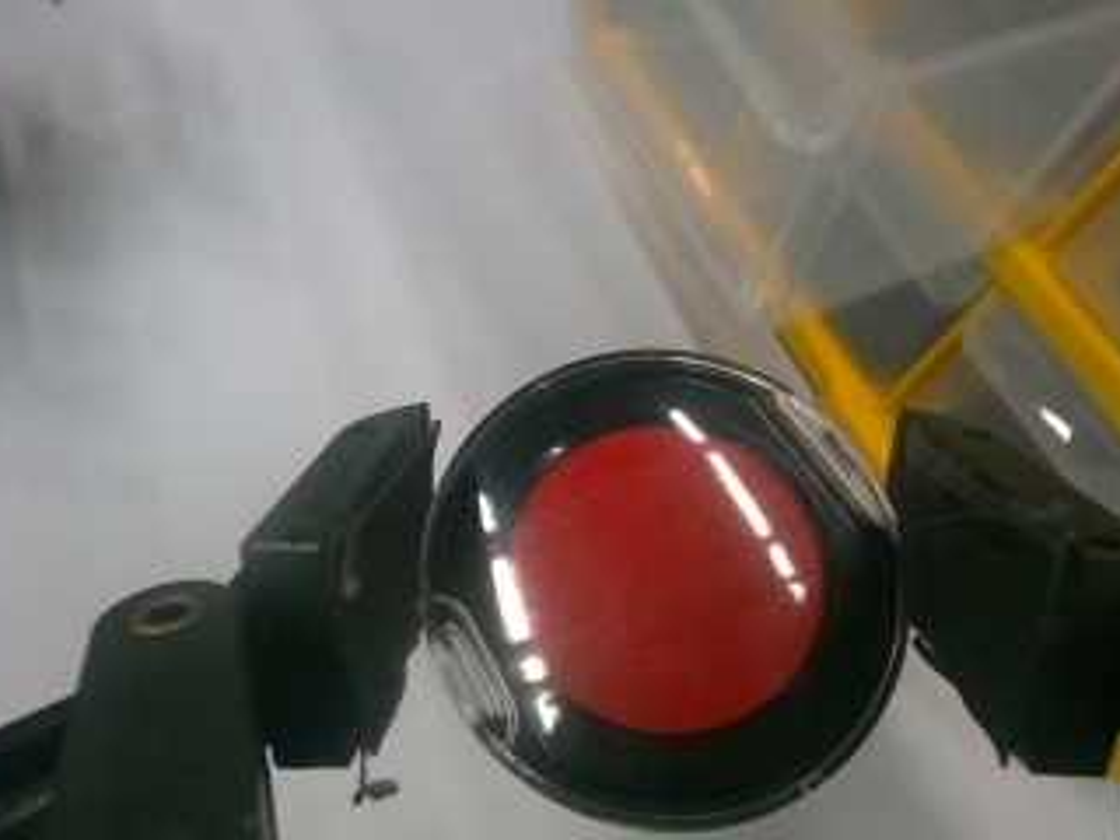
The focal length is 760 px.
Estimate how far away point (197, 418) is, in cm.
28.8
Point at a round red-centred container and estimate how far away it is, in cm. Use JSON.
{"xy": [663, 617], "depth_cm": 7.7}
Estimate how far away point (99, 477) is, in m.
0.273
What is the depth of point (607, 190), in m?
0.363
